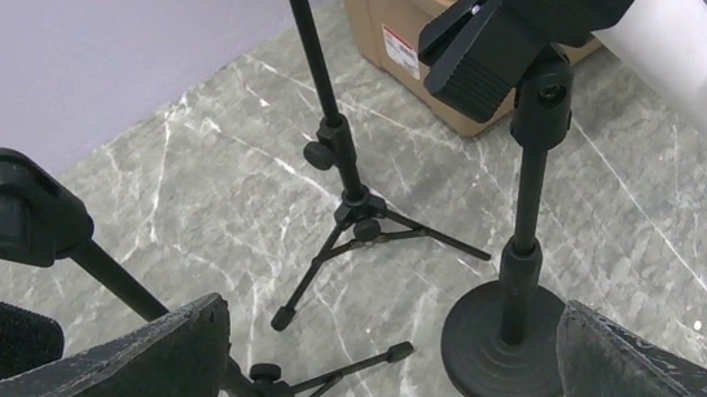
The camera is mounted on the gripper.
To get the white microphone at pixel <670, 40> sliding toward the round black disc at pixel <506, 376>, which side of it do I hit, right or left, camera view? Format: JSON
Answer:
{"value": "right"}
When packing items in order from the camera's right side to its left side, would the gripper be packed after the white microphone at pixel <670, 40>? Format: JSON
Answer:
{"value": "yes"}
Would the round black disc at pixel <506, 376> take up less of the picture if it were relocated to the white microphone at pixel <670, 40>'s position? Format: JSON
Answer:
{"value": "no"}
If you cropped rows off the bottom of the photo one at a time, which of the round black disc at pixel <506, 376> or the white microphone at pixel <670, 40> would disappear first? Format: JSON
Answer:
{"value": "the round black disc"}
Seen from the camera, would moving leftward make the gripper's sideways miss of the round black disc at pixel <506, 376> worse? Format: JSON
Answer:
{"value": "yes"}
